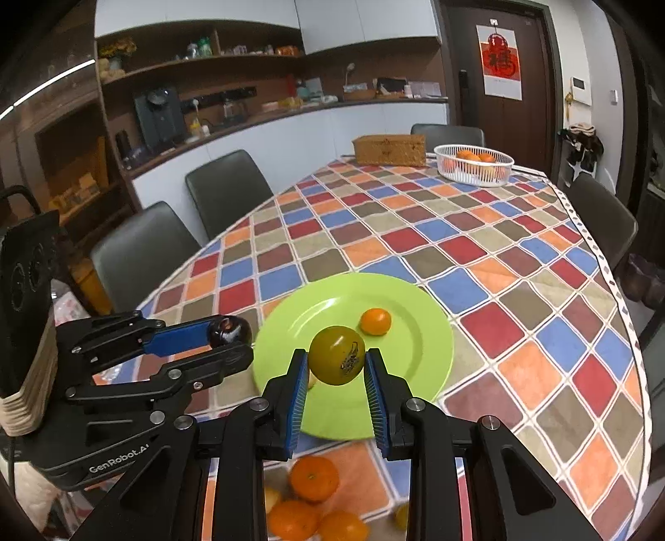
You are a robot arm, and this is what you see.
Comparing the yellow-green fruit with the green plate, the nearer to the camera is the yellow-green fruit.
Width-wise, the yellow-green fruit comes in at 26 millimeters.
